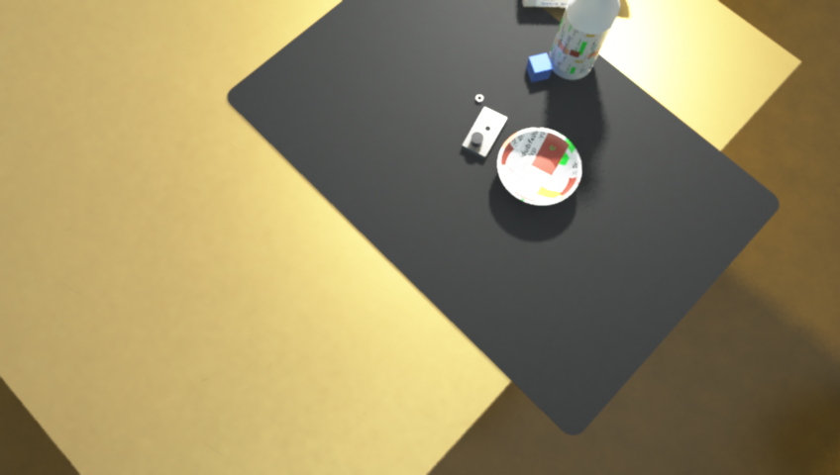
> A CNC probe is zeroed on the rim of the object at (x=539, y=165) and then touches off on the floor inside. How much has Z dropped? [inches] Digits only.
1.0
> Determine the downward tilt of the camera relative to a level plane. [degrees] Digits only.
72
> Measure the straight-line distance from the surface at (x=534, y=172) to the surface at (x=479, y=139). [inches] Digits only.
3.5
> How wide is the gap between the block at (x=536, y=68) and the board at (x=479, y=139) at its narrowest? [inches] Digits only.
2.9
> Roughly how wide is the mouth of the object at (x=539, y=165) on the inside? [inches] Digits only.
4.1
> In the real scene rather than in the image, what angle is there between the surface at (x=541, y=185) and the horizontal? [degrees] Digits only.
0
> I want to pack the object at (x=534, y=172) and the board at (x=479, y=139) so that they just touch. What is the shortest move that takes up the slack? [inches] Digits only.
0.9
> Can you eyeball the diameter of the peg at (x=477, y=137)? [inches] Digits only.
0.7
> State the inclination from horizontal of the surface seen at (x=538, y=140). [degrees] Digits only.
47
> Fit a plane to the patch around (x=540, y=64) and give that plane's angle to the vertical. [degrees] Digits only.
89
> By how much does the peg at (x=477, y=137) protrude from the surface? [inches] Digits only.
0.5
